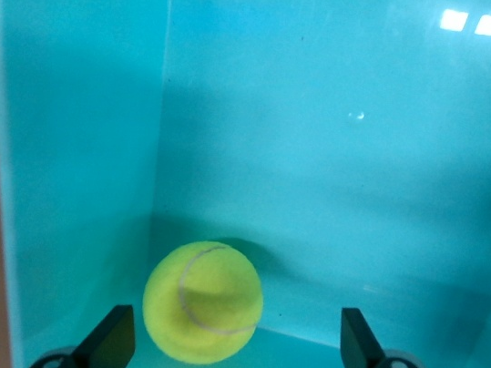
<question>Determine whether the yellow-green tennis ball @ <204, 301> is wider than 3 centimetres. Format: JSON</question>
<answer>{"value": true}</answer>
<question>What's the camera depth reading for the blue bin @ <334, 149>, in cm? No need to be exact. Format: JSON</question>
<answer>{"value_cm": 19}</answer>
